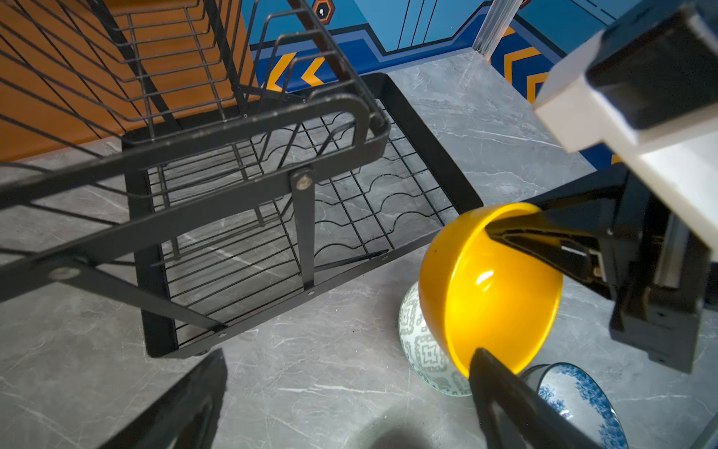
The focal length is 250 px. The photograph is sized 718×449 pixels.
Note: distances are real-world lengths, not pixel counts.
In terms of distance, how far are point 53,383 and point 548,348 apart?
1.930ft

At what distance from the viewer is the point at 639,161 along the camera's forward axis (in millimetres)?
92

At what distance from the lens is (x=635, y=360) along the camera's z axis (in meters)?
0.345

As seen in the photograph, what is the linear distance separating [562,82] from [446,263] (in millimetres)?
93

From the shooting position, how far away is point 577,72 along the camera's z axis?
90 mm

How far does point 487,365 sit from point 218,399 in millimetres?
93

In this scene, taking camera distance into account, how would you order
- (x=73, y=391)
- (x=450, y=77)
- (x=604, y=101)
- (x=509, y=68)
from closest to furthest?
(x=604, y=101) < (x=73, y=391) < (x=450, y=77) < (x=509, y=68)

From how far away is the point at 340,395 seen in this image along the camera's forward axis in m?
0.291

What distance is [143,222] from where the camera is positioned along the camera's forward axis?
0.318ft

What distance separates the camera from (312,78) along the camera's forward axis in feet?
1.739

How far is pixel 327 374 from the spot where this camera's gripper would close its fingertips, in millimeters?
239

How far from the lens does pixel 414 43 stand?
22.89 inches

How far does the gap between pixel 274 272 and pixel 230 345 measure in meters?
0.094

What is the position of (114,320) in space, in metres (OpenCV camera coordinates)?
(-0.279, 0.112, 0.298)

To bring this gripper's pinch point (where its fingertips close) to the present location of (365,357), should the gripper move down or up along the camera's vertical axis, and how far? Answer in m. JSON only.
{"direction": "down", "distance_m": 0.109}

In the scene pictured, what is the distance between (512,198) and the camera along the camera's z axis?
1.452 feet

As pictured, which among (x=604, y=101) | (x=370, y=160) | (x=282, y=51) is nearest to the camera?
(x=604, y=101)

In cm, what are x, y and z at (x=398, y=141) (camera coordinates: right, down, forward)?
(8.7, -13.2, 45.5)

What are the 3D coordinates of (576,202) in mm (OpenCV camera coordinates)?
(135, -10, 149)

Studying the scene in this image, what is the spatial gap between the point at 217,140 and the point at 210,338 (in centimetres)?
23.5

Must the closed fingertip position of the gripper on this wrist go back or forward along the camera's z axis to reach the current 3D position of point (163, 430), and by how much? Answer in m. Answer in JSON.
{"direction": "back", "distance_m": 0.033}

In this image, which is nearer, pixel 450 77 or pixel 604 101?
pixel 604 101

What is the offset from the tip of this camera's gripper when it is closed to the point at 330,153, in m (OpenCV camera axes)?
(-0.009, -0.080, 0.026)

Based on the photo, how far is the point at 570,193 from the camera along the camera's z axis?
152 millimetres

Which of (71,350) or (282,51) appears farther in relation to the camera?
(282,51)

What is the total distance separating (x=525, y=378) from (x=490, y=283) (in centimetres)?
13.6

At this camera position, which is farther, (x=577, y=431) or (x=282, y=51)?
(x=282, y=51)
